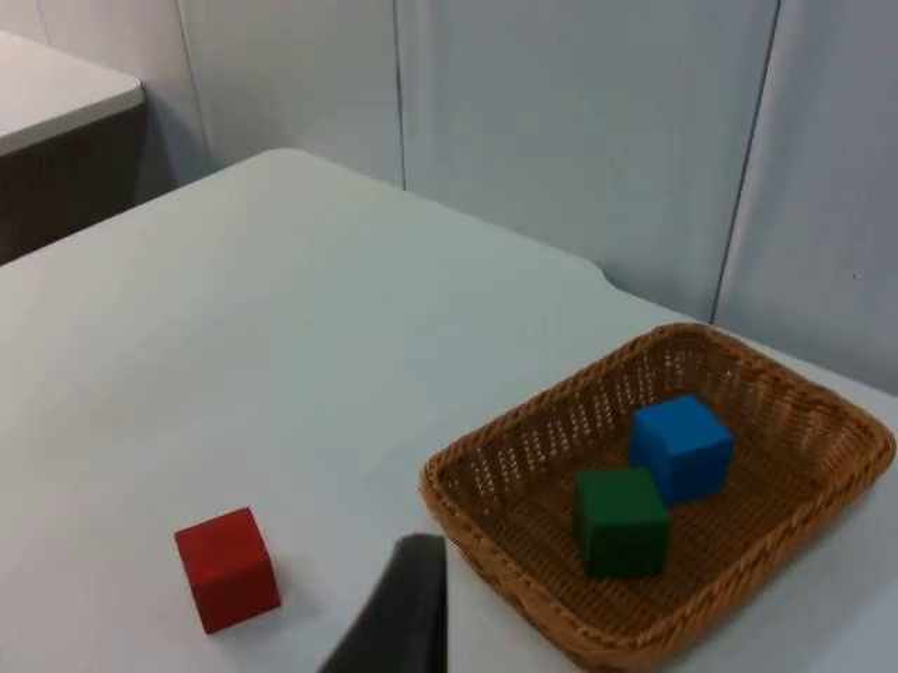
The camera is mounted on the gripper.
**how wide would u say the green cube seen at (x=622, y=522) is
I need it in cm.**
6.2

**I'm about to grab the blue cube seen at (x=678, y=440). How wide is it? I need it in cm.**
7.4

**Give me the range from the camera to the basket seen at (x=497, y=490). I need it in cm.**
60.7

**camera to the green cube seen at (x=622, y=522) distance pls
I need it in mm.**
530

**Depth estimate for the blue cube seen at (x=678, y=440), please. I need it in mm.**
588

